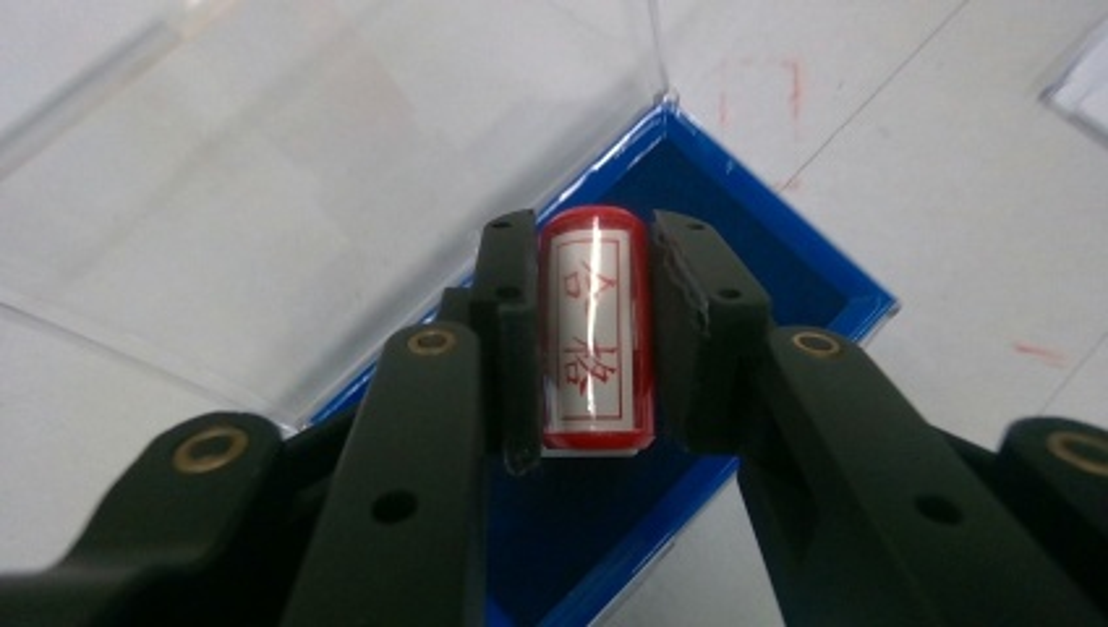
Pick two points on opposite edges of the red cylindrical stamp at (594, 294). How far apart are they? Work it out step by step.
Actual span ≈ 4.5 cm
Edge pixels: (592, 207), (599, 450)
Apparent span = sqrt((599 - 592)^2 + (450 - 207)^2) = 243 px
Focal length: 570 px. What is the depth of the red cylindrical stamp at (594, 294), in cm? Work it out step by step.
Depth = focal length * actual span / apparent span = 570 * 4.5 / 243 = 10.6 cm
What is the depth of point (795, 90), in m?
0.17
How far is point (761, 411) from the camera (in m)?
0.08
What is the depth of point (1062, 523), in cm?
5.7
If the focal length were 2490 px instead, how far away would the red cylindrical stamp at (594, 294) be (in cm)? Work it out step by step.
Depth = focal length * actual span / apparent span = 2490 * 4.5 / 243 = 46.1 cm
